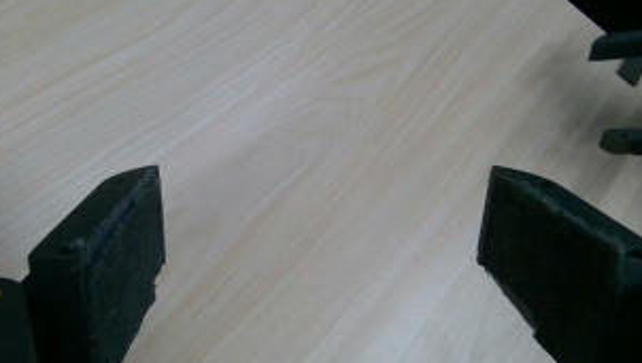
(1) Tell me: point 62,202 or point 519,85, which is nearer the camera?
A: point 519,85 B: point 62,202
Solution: B: point 62,202
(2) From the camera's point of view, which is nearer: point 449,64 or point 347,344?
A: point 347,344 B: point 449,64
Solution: A: point 347,344
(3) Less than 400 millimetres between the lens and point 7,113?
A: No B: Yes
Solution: B: Yes
